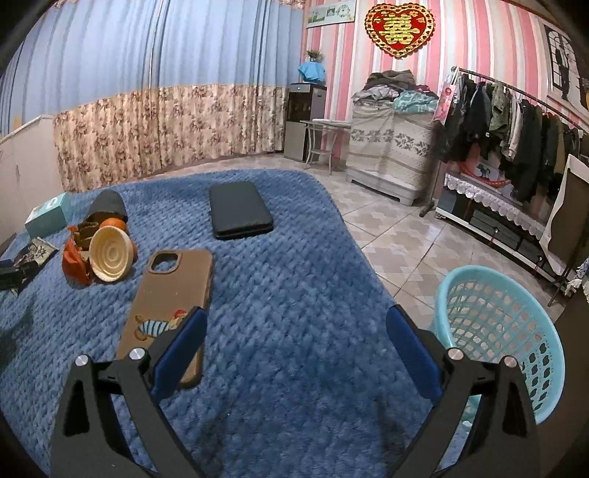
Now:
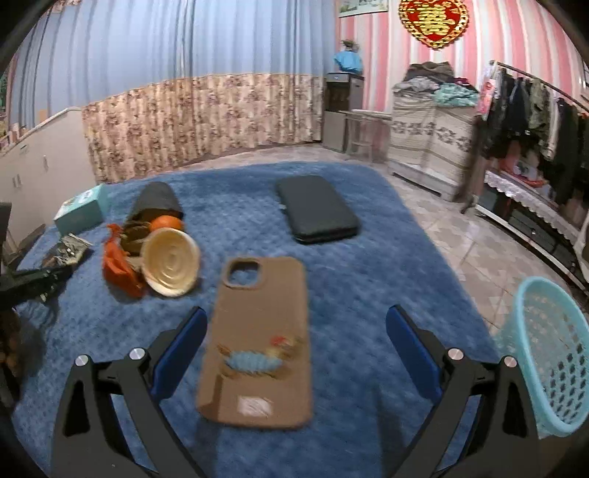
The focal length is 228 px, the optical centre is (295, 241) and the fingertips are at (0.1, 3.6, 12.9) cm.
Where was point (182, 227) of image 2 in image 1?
[125, 228]
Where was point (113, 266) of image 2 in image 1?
[68, 257]
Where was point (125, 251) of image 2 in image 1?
[78, 246]
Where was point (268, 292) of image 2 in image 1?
[179, 276]
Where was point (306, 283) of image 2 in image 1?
[211, 269]
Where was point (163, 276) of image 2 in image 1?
[105, 266]
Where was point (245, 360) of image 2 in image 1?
[153, 327]
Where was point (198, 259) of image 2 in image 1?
[131, 251]
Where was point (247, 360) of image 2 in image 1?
[154, 327]
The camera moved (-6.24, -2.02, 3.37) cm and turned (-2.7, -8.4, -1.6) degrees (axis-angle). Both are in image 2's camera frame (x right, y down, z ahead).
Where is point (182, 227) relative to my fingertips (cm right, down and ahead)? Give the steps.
In image 1: (125, 228)
Lens distortion: too large to triangulate
Depth: about 24.9 cm
Right of the camera: about -13.6 cm
Down from the camera: about -1.7 cm
From the fingertips = (right, down, depth) - fingertips = (-13.6, -1.7, 24.9) - (0.1, 3.6, 12.9) = (-13.7, -5.3, 12.0) cm
Would closing now pinch that exact spot? no
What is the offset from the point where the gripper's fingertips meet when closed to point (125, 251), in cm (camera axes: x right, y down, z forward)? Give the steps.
In image 1: (78, 246)
Lens distortion: too large to triangulate
Depth: about 18.3 cm
Right of the camera: about -17.3 cm
Down from the camera: about 1.0 cm
From the fingertips = (right, down, depth) - fingertips = (-17.3, 1.0, 18.3) - (0.1, 3.6, 12.9) = (-17.4, -2.6, 5.4) cm
Would closing now pinch that exact spot? no
